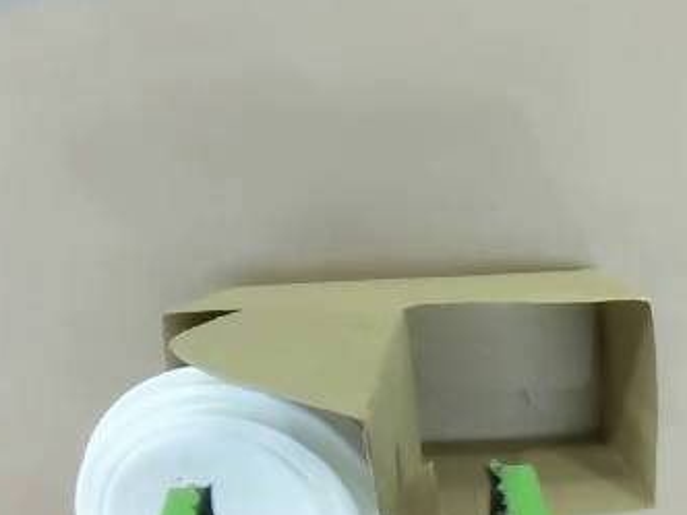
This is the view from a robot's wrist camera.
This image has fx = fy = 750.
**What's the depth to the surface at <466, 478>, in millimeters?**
Depth: 342 millimeters.

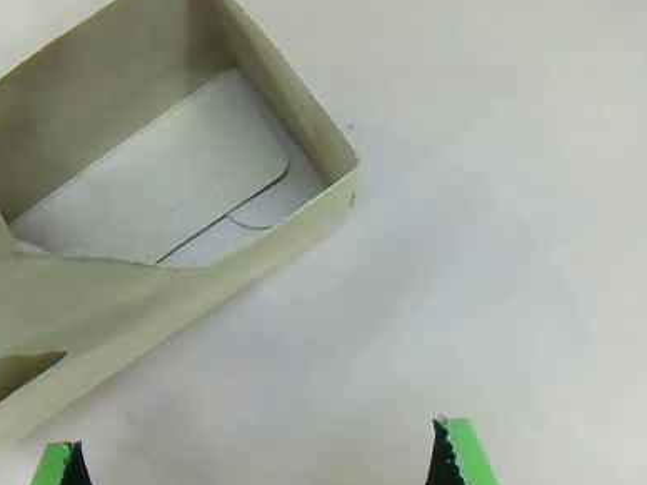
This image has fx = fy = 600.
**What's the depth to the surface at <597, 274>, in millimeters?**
Depth: 241 millimeters.

